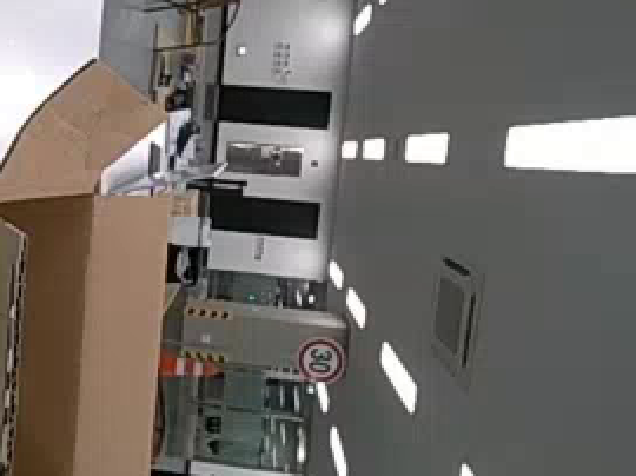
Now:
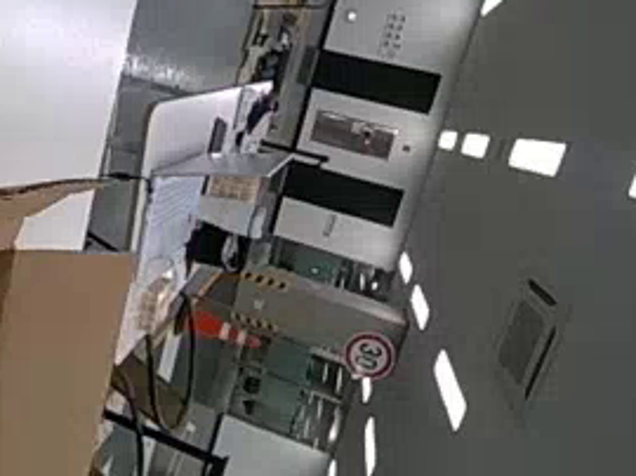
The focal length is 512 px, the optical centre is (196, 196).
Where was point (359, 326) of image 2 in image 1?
[305, 336]
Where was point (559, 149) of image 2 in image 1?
[444, 138]
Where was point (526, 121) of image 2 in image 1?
[413, 118]
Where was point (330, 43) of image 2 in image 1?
[227, 78]
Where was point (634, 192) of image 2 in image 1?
[509, 162]
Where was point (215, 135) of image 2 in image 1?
[152, 159]
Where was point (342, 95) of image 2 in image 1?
[247, 124]
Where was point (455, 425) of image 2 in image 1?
[410, 408]
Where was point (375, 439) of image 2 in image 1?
[342, 447]
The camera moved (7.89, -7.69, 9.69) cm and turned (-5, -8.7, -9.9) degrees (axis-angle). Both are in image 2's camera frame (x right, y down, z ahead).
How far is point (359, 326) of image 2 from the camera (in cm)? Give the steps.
In image 1: (305, 336)
Lens distortion: small
With the camera's turn undone = (305, 336) rotated by (5, 8.7, 9.9) degrees = (363, 317)
Parallax in y = 317 - 326 = -9 px, too small to triangulate
Depth by eye ~ 770.6 cm
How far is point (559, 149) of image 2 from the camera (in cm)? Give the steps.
In image 1: (444, 138)
Lens distortion: small
With the camera's turn undone = (444, 138) rotated by (5, 8.7, 9.9) degrees = (563, 140)
Parallax in y = 140 - 149 = -9 px, too small to triangulate
Depth by eye ~ 417.9 cm
